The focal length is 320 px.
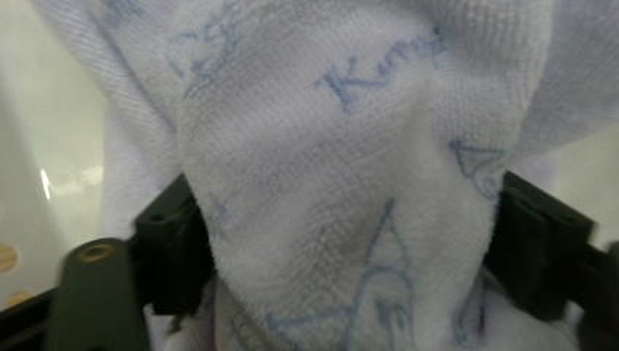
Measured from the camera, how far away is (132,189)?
91mm

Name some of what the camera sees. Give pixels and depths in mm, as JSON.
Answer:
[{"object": "cloth", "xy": [321, 190], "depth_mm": 61}]

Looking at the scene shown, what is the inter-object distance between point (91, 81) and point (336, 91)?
89mm

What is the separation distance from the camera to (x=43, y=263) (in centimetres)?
11.6

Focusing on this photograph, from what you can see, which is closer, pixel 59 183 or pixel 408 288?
pixel 408 288

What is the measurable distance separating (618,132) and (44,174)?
0.619ft

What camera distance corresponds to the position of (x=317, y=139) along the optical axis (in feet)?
0.200

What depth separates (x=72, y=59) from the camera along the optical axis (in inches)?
4.24

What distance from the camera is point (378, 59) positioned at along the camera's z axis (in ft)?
0.200

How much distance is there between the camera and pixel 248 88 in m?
0.063

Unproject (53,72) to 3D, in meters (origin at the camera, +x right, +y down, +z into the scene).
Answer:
(-0.090, -0.036, 0.111)

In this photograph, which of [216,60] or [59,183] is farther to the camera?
[59,183]

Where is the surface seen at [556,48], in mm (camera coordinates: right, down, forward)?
(54, -28, 69)

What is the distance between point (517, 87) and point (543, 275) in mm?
43

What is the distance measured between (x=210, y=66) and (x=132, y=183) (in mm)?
48

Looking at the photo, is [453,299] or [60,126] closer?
[453,299]

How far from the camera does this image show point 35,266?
0.383 feet

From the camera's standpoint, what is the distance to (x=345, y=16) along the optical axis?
0.203 feet
